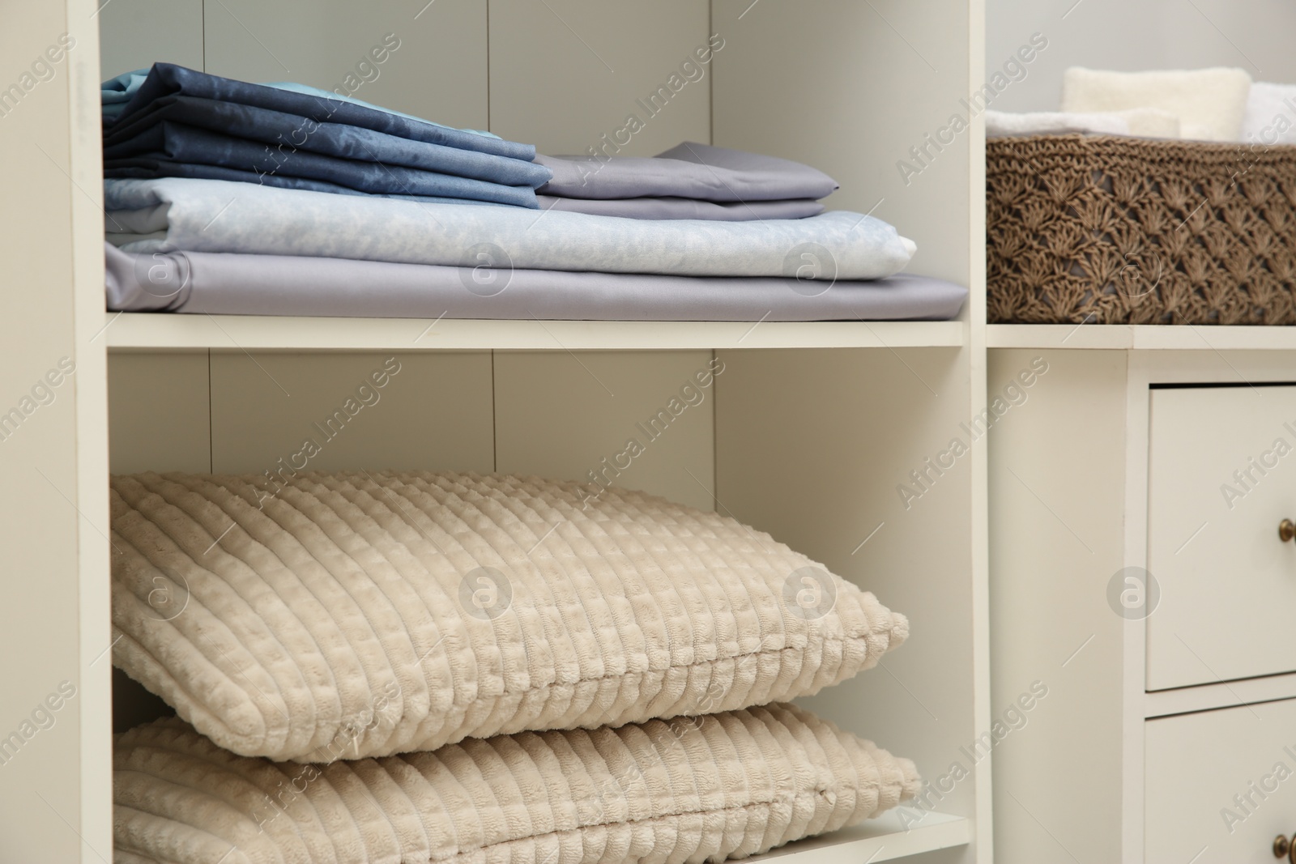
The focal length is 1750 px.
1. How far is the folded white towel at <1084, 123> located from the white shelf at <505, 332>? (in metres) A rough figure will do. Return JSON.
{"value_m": 0.42}
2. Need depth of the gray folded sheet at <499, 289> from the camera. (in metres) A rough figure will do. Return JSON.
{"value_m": 0.93}
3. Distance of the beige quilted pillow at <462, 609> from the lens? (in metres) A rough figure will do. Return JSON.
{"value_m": 0.91}
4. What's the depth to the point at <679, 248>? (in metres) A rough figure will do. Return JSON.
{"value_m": 1.00}
